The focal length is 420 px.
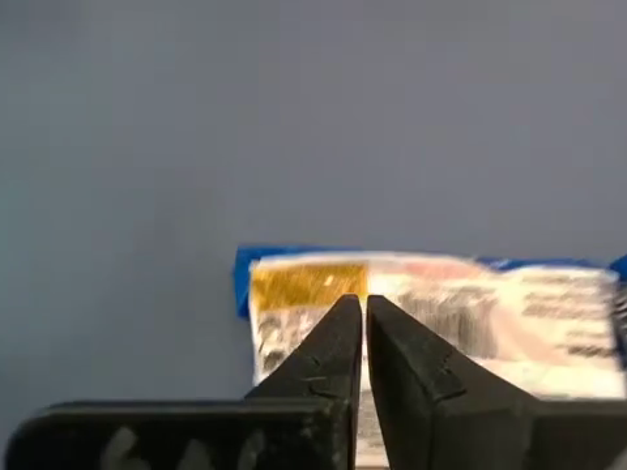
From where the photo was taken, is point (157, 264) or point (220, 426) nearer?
point (220, 426)

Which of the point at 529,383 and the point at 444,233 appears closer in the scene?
the point at 529,383

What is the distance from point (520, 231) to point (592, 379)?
58mm

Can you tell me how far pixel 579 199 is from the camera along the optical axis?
0.540ft

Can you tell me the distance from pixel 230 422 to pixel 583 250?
0.553 feet

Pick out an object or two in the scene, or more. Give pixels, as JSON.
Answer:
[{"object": "silver-blue packet", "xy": [452, 313]}]

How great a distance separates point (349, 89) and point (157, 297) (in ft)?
0.36

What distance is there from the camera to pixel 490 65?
174 mm

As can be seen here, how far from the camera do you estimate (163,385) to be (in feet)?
0.50

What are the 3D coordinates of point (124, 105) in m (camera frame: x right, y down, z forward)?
(-0.075, -0.052, 0.169)

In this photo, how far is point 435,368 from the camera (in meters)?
0.07

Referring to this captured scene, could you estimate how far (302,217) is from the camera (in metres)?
0.16

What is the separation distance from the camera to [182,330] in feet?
0.51

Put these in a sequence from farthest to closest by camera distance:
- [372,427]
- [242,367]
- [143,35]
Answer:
[143,35] > [242,367] > [372,427]

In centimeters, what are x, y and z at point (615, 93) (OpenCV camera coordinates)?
(12.7, -6.0, 17.3)

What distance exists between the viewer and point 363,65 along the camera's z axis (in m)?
0.17

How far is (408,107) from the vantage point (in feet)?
0.56

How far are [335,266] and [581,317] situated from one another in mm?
80
